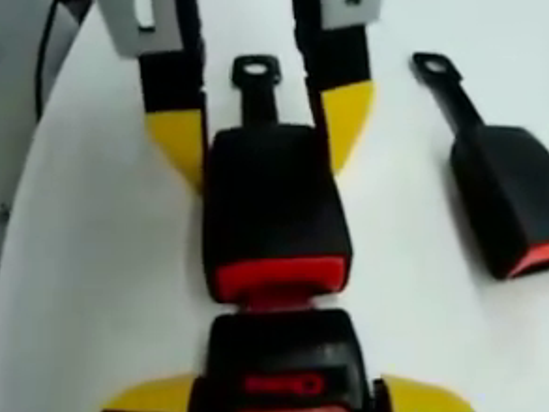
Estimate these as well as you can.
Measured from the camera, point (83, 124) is 20.3 cm away.
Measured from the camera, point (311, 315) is 12.4 cm away.
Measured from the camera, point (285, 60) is 23.0 cm away.
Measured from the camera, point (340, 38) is 12.5 cm away.
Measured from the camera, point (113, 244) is 16.0 cm away.
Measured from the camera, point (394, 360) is 13.2 cm away.
